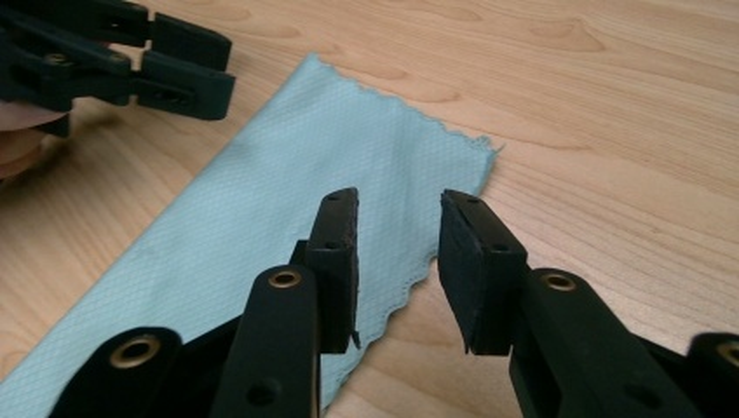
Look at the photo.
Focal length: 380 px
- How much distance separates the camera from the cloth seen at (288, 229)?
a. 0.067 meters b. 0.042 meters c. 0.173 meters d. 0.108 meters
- c
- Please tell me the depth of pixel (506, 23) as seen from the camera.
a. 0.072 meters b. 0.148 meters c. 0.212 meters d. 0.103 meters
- c
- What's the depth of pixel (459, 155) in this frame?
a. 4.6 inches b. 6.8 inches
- b
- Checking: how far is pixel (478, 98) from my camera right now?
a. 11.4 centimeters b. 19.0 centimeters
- b
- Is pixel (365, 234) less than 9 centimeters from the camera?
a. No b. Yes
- a
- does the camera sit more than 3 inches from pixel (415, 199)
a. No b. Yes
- b
